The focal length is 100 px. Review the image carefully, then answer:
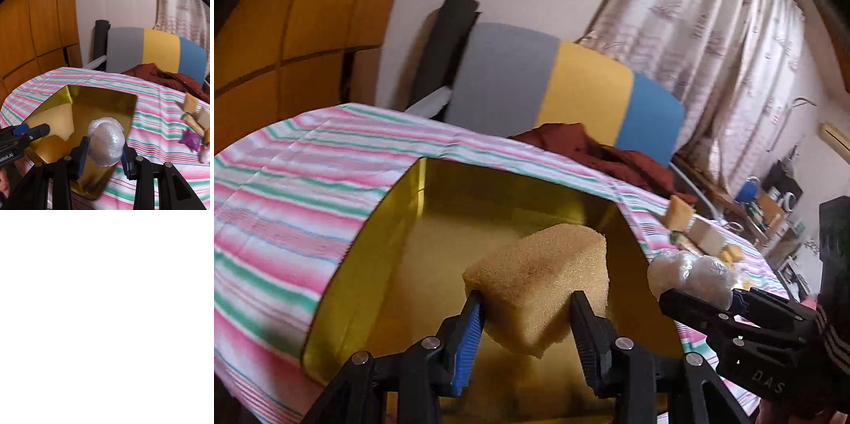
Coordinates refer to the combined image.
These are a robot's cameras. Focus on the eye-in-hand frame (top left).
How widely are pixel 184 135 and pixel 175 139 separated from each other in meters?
0.031

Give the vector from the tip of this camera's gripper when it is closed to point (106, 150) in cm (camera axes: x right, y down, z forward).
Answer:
(0.3, -0.7, -4.6)

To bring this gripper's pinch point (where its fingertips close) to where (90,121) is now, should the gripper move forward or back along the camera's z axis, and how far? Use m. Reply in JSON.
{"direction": "forward", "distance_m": 0.151}

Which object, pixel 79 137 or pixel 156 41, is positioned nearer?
pixel 79 137

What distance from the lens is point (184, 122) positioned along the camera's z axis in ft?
0.804

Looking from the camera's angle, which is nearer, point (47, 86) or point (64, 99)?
point (64, 99)

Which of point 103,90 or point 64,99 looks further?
point 64,99

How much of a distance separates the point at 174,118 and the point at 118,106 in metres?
0.191

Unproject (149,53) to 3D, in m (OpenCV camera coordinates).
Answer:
(0.429, -0.506, 0.798)

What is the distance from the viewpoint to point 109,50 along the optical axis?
3.099ft

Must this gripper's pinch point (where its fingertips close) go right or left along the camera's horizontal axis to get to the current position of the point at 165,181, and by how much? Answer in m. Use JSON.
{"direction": "right", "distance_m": 0.046}

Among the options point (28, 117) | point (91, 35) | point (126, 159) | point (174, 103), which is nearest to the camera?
point (126, 159)

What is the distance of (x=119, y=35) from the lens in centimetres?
84.0

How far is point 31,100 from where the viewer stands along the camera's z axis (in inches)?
15.49

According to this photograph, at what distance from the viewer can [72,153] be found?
83 mm

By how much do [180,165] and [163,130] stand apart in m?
0.110

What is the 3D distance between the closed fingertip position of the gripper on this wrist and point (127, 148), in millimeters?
43

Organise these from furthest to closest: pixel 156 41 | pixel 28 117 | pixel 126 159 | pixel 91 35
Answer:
pixel 91 35 > pixel 156 41 > pixel 28 117 > pixel 126 159

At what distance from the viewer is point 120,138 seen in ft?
0.285

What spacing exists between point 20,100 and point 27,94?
0.178ft

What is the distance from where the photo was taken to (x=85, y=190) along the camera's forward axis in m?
0.133

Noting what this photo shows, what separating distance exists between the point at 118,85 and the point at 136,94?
98mm

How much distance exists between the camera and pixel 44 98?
39.7 centimetres

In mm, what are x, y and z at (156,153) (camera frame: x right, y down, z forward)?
(116, 107, 182)

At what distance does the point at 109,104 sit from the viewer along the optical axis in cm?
32.7

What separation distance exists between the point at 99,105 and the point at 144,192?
0.296 m

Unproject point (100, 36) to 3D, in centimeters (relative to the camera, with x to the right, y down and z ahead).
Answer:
(-4.7, -80.7, 95.8)
